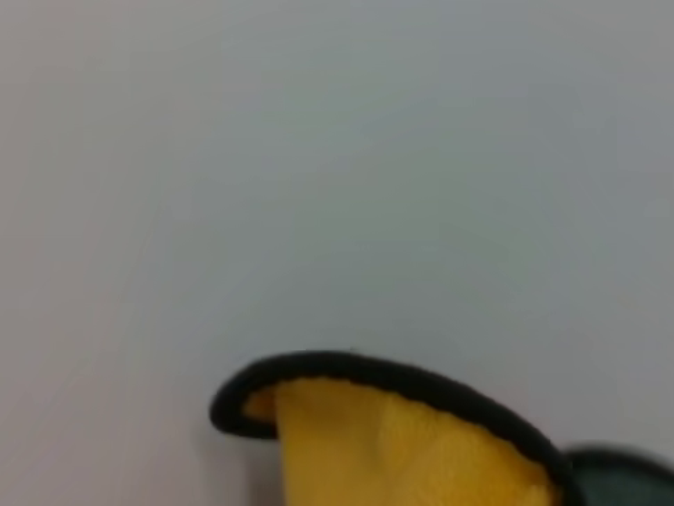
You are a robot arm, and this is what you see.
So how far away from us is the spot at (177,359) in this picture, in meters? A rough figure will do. The spot at (177,359) sits about 0.31 meters away.
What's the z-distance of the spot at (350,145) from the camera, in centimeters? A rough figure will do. 30 centimeters or so.
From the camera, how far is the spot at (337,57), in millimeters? Looks like 285 millimeters.
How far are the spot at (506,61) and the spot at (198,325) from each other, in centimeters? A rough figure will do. I'd say 15 centimeters.
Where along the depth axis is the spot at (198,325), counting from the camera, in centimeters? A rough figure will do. About 31 centimeters from the camera.
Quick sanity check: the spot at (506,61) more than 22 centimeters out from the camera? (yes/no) yes
